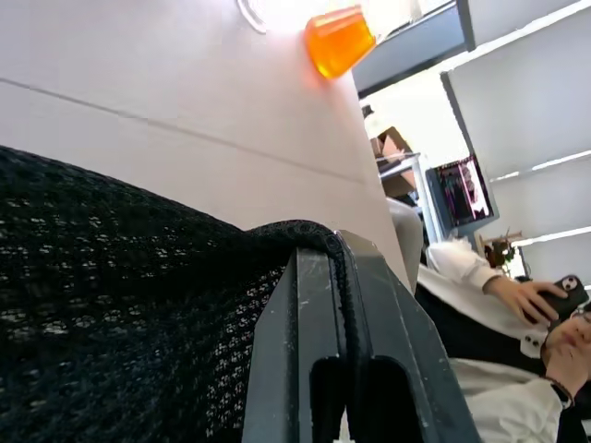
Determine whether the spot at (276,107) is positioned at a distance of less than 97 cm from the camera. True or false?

true

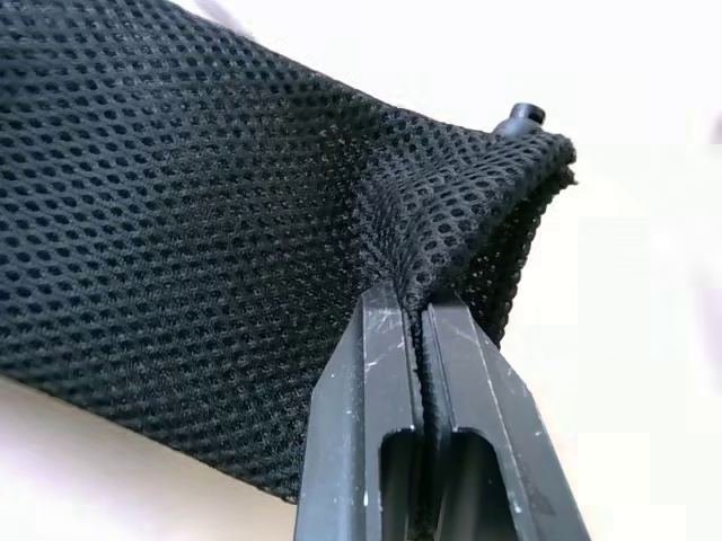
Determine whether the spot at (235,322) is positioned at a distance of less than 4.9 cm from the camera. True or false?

false

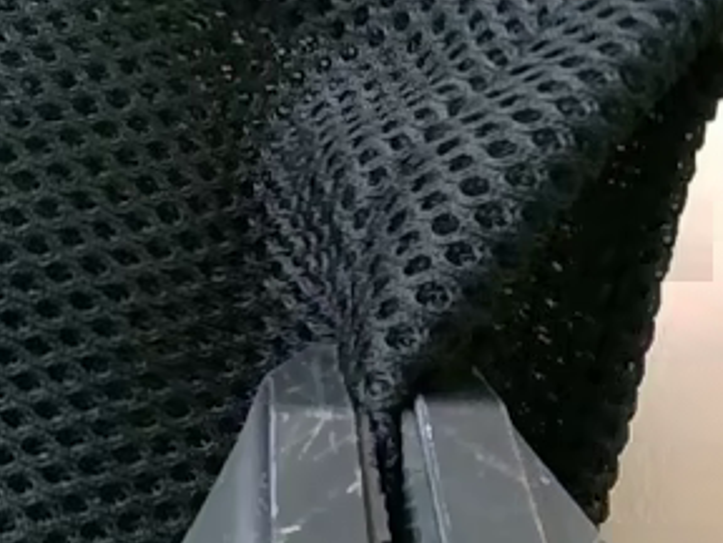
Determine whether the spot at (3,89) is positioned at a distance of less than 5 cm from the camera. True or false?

false

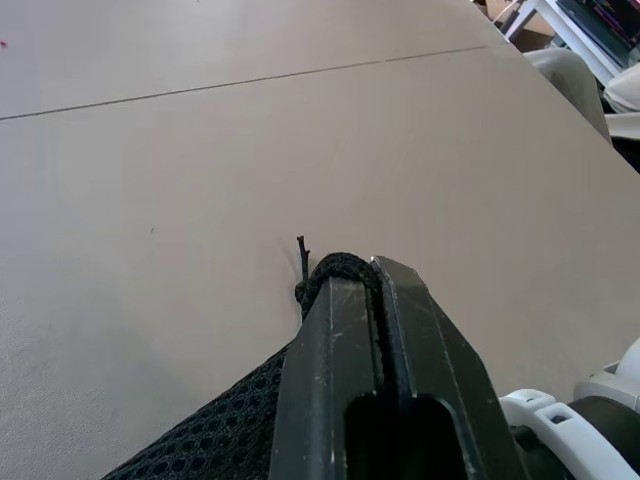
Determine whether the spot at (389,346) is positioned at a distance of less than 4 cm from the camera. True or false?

false

